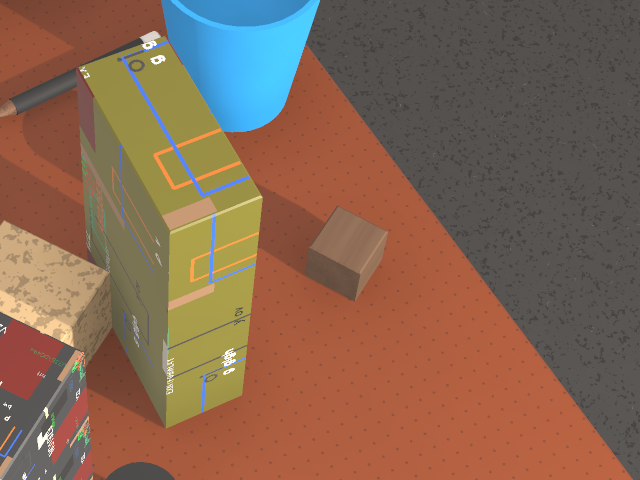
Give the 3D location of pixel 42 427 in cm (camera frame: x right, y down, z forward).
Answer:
(-9.9, 6.7, 60.6)

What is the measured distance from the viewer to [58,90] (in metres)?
0.922

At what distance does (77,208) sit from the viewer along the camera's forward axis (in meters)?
0.892

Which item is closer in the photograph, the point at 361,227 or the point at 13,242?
the point at 13,242

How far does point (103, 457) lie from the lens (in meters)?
0.820

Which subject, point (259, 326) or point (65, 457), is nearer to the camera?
point (65, 457)

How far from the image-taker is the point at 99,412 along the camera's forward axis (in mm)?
832

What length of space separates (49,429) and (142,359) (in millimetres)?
203

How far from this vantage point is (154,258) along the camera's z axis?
0.715m

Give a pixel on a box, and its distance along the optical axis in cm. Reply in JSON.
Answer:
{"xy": [168, 227], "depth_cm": 67.6}

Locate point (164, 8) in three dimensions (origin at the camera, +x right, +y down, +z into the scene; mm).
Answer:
(-79, -117, 859)

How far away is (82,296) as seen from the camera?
80.0cm

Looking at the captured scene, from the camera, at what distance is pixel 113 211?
29.64 inches

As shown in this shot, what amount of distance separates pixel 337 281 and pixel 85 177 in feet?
0.511

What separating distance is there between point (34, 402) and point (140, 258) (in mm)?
147

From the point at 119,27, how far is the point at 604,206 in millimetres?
883

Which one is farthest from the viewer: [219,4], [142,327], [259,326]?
[219,4]

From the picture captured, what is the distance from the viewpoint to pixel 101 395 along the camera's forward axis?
2.747 ft
